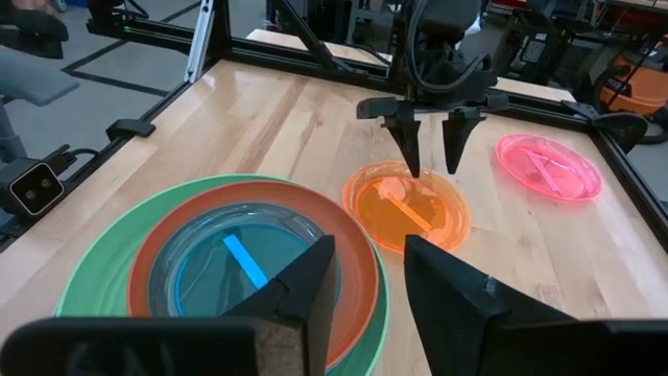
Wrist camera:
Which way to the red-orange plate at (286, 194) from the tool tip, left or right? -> left
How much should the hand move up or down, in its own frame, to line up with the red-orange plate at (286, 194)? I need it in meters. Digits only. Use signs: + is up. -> -0.070
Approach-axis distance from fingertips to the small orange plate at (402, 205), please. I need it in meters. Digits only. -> 0.300
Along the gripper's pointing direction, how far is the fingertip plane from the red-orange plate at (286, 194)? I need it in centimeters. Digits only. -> 22.4
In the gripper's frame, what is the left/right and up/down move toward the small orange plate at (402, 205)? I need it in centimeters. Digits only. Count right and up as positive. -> [7.3, -11.3]
